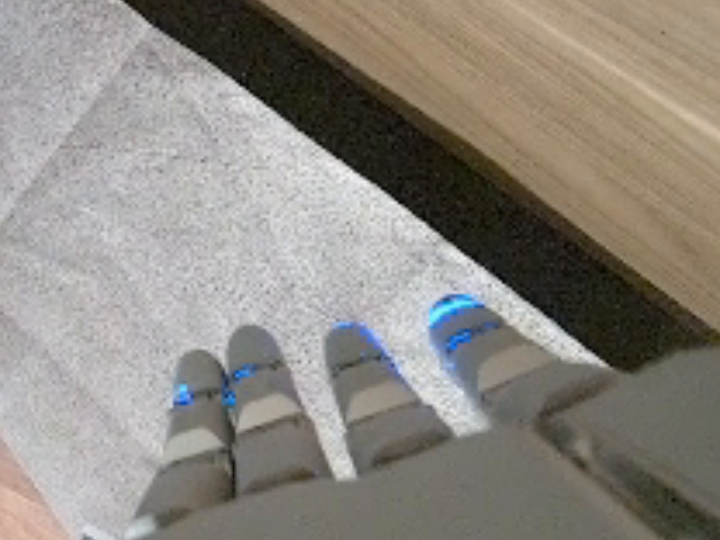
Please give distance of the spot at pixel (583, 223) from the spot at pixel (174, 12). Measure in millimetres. around 279 millimetres
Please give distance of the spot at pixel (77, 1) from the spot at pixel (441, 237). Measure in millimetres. around 269 millimetres
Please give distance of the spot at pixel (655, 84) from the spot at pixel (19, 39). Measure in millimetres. around 358 millimetres
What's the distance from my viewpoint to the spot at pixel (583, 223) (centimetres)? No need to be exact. around 50 centimetres
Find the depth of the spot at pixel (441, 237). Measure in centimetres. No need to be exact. around 48 centimetres
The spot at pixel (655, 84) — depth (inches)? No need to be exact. around 14 inches
